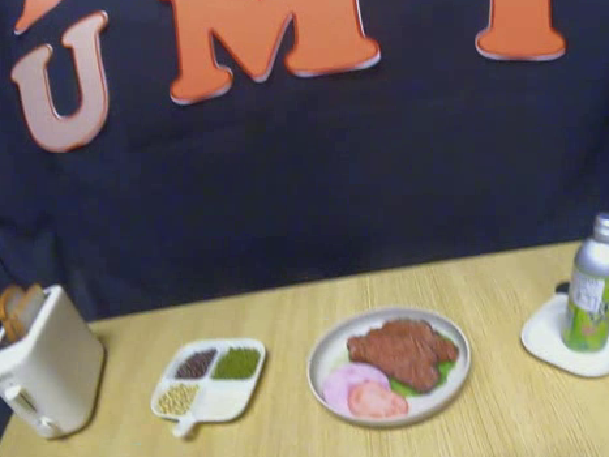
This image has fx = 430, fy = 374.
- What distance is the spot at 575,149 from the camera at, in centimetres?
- I'd estimate 58.7 cm.
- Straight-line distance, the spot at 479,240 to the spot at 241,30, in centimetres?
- About 56.9 cm, straight-line.
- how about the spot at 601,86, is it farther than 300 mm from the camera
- Yes.
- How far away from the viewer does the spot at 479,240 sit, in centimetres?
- I'd say 70.2 cm.
